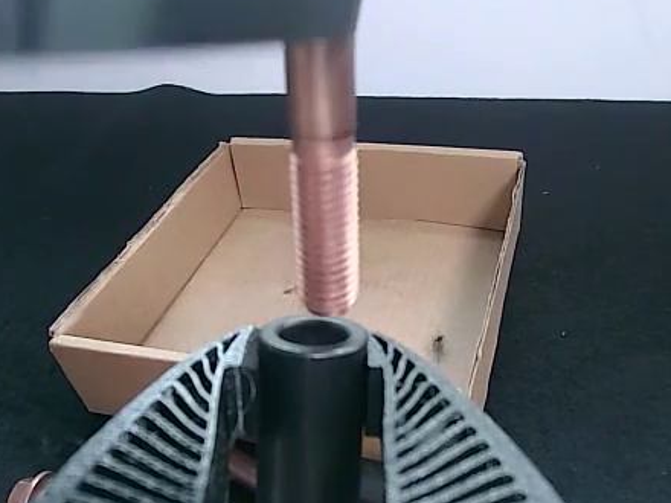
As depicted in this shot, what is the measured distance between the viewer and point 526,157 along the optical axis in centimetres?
41.4

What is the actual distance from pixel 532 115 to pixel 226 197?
212 mm

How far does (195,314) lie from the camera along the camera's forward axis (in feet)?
1.09

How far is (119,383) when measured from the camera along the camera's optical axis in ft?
0.89

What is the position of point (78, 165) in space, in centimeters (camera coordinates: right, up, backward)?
(-18.5, 6.2, -49.6)

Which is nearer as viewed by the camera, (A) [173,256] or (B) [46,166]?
(A) [173,256]

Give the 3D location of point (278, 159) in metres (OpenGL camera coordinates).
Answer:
(-0.031, 0.050, -0.374)

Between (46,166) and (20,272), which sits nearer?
(20,272)

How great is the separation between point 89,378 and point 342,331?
0.605ft

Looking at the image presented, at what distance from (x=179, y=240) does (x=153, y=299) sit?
0.04 meters

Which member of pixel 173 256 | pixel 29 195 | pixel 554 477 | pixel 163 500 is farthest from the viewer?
pixel 29 195

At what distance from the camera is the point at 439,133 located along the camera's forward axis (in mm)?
455

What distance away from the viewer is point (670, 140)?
40.6 cm

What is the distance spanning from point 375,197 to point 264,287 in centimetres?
8.1

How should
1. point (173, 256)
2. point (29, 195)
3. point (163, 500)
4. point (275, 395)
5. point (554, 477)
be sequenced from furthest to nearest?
point (29, 195)
point (173, 256)
point (554, 477)
point (275, 395)
point (163, 500)

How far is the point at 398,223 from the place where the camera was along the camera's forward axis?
373 mm

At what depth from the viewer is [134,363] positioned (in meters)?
0.26

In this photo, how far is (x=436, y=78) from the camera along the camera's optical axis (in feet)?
1.61

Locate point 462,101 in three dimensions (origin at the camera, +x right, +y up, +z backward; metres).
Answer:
(0.090, 0.106, -0.488)

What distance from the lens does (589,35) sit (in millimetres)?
438

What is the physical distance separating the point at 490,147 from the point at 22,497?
0.32m

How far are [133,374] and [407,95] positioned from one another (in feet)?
1.04

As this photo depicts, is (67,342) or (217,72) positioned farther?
(217,72)
